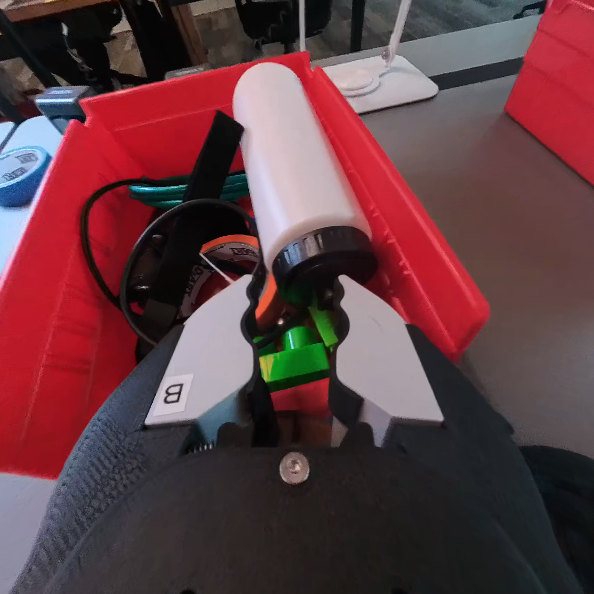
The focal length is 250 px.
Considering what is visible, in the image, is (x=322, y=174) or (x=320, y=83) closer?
(x=322, y=174)

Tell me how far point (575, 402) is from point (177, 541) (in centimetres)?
24.0

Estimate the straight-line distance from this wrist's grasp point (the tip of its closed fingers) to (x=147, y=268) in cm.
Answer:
12.4

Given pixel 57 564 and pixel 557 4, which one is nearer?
pixel 57 564

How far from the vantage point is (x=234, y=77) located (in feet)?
0.760

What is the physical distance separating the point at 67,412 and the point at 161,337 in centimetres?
5.9

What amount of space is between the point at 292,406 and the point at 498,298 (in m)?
0.191

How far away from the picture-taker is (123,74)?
1.809m

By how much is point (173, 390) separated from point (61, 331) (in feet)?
0.420

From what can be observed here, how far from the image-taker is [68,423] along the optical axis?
0.440ft

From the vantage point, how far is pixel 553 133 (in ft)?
0.906

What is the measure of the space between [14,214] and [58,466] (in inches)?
14.36

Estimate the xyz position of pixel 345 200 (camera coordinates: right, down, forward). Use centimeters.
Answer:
(2.8, -5.5, 14.2)

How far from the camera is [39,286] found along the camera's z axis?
14.1 centimetres

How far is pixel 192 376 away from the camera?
0.073 meters

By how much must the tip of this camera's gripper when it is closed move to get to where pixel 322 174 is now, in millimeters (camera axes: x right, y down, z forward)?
(16, -64, 7)

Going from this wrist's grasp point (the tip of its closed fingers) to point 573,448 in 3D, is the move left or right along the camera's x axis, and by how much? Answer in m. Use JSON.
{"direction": "right", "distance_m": 0.170}

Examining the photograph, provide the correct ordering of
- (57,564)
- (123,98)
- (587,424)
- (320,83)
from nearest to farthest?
(57,564) < (587,424) < (320,83) < (123,98)

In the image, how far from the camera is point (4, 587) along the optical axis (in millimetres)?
145

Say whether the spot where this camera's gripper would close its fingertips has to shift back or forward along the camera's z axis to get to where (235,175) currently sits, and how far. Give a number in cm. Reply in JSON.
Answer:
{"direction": "forward", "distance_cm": 7.6}

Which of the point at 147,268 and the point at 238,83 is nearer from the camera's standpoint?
the point at 147,268

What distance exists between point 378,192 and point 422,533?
15.3 centimetres

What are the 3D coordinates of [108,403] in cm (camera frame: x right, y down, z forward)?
(-5.0, 2.8, 6.6)

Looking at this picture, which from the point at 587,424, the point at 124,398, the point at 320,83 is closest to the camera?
the point at 124,398

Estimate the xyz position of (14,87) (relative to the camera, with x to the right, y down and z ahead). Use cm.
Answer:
(-187.3, -139.1, 165.4)

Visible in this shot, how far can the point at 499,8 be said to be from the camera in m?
2.284

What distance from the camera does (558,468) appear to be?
136 mm
